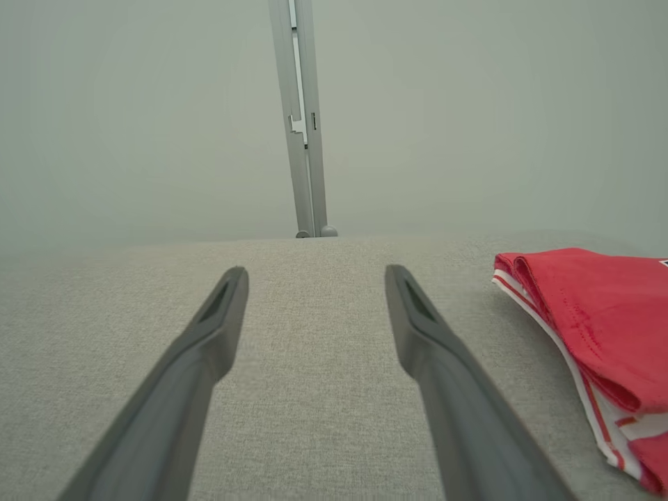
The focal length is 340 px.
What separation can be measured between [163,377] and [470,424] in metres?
0.060

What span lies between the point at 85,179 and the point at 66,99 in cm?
18.5

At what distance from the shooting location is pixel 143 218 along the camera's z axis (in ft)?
2.732

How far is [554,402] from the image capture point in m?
0.239

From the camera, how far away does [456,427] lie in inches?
2.56

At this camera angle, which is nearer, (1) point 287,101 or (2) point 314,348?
(2) point 314,348

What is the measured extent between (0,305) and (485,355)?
0.527 meters

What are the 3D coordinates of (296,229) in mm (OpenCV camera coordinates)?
(-92, -51, 840)

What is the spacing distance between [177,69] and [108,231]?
45.9 cm

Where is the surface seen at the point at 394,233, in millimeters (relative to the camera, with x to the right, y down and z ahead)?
(144, -41, 839)

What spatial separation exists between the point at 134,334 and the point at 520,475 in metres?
0.338

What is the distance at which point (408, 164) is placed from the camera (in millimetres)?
764

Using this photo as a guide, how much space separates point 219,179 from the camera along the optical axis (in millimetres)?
783

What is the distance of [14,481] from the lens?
19.6 centimetres

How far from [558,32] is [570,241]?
44.0 centimetres

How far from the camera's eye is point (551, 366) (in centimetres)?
26.6

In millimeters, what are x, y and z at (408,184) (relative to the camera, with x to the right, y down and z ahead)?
(165, -147, 785)

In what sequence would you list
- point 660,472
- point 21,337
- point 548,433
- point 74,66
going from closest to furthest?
point 660,472, point 548,433, point 21,337, point 74,66

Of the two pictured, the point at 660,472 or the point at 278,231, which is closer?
the point at 660,472

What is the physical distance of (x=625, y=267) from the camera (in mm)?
284

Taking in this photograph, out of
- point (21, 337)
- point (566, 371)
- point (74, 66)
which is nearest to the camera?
point (566, 371)

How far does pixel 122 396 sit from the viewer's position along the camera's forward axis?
9.83 inches

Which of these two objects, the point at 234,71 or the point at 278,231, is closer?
the point at 234,71
